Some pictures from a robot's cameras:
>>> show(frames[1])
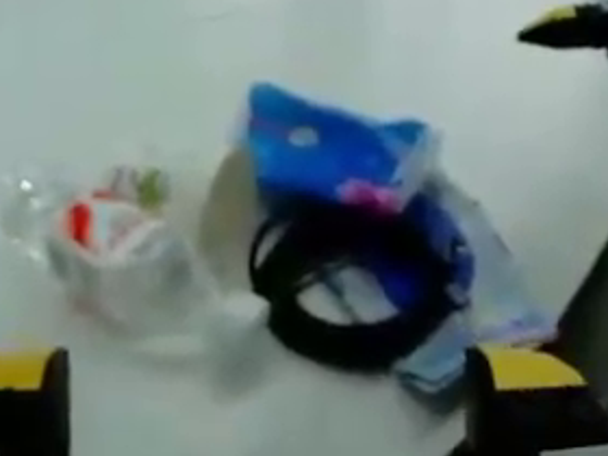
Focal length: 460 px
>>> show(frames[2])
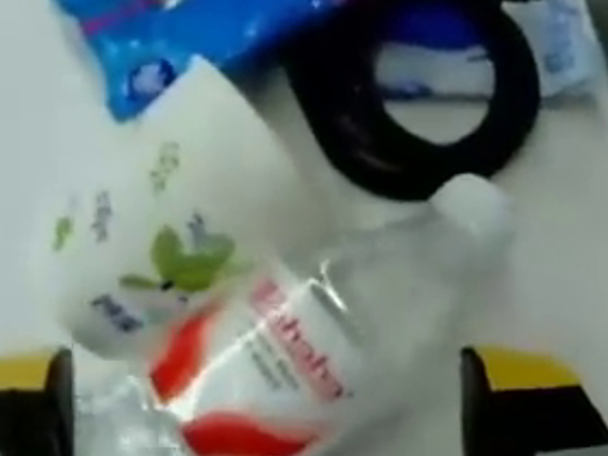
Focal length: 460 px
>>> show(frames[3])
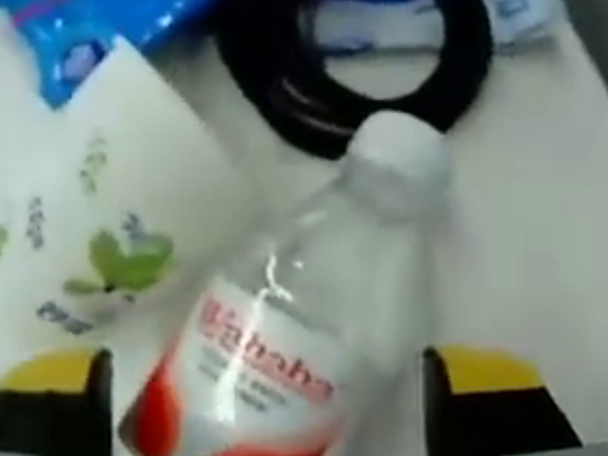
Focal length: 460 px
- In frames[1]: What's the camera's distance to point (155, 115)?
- The camera sees point (155, 115) at a depth of 389mm.
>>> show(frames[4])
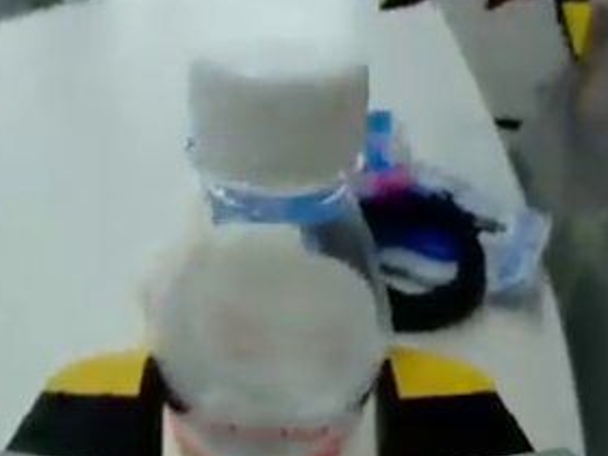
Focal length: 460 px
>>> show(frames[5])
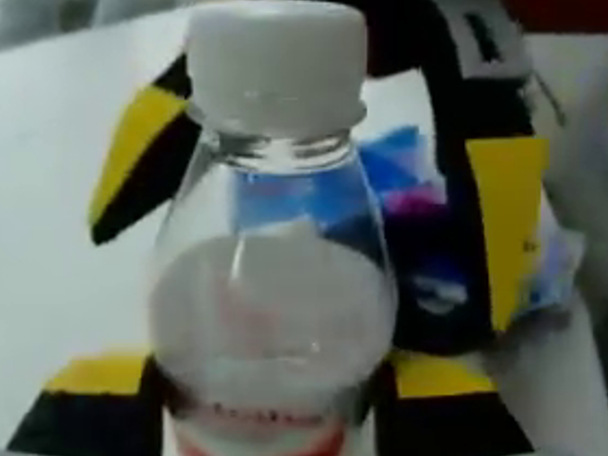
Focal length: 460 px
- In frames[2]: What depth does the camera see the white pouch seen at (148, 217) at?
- Seen from the camera, the white pouch seen at (148, 217) lies at a depth of 113mm.
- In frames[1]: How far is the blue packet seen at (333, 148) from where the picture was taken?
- From the look of it, the blue packet seen at (333, 148) is 304mm from the camera.
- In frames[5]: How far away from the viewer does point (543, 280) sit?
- From the lens, point (543, 280) is about 259mm away.
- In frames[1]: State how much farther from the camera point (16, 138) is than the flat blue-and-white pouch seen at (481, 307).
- Relative to the camera, point (16, 138) is deeper than the flat blue-and-white pouch seen at (481, 307) by 71mm.
